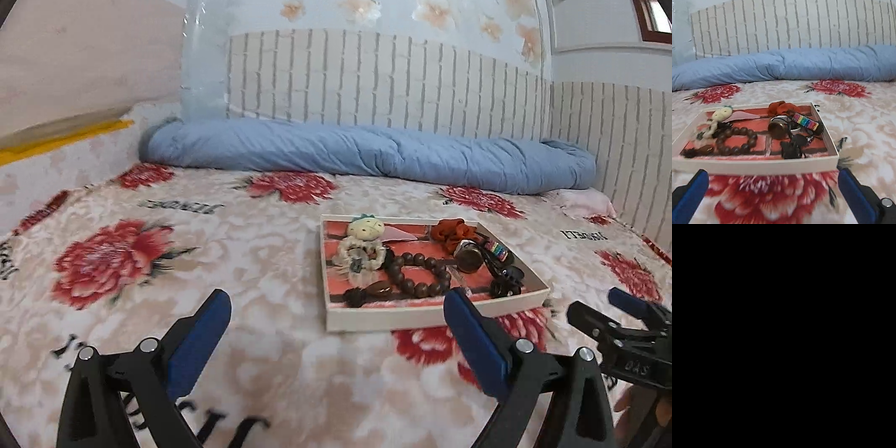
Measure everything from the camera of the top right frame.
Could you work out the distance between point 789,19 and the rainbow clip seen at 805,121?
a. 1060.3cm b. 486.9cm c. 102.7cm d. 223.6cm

c

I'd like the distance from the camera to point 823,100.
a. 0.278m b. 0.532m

b

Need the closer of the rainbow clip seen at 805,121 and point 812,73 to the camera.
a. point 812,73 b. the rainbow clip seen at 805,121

b

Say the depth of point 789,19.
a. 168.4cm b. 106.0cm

b

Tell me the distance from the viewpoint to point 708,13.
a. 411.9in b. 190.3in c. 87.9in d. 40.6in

d

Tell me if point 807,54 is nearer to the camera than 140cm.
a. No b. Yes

b

